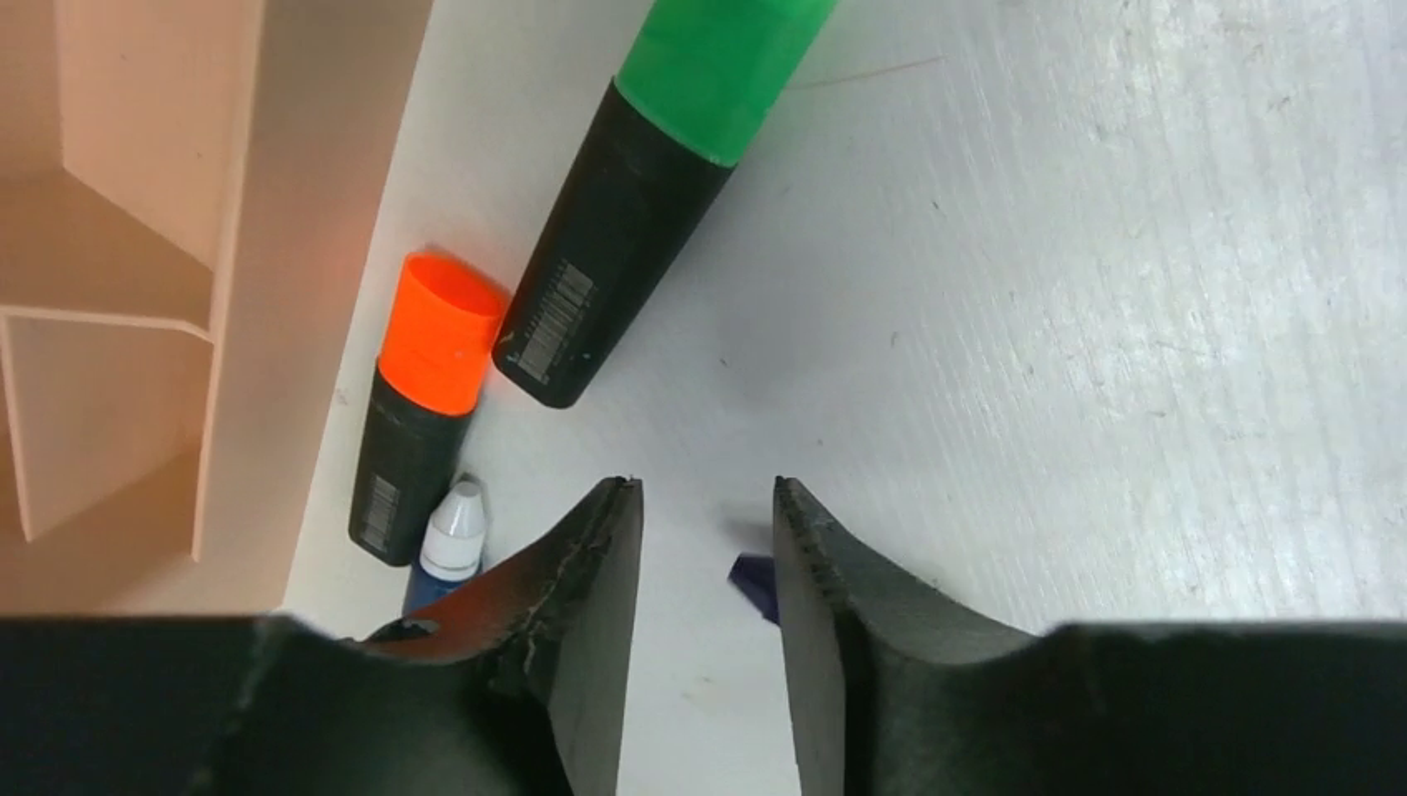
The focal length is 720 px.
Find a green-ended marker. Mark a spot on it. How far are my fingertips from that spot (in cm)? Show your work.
Where the fingertips would meet: pixel (706, 494), depth ≈ 14.9 cm
Green-ended marker: pixel (720, 48), depth ≈ 11.4 cm
Ahead = object depth − fingertip depth = 11.4 − 14.9 = -3.5 cm
Right of the fingertips ≈ 0.3 cm
Down from the fingertips ≈ -7.5 cm
Straight-line distance = √(ahead² + right² + down²) = √((-3.5)² + 0.3² + (-7.5)²) = 8.3 cm
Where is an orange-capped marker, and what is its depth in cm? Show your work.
Pixel: (452, 305)
Opposite edges: (372, 395), (467, 424)
Size in the image = √((467 − 372)² + (424 − 395)²) = 99 px
Actual size ≈ 2.4 cm
Depth = focal length × actual size ÷ size in the image = 720 × 2.4 ÷ 99 = 17.5 cm
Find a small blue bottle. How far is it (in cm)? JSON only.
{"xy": [447, 564], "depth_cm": 20.1}
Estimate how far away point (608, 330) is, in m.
0.152
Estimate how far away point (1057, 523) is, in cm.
14.8
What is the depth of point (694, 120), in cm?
12.0
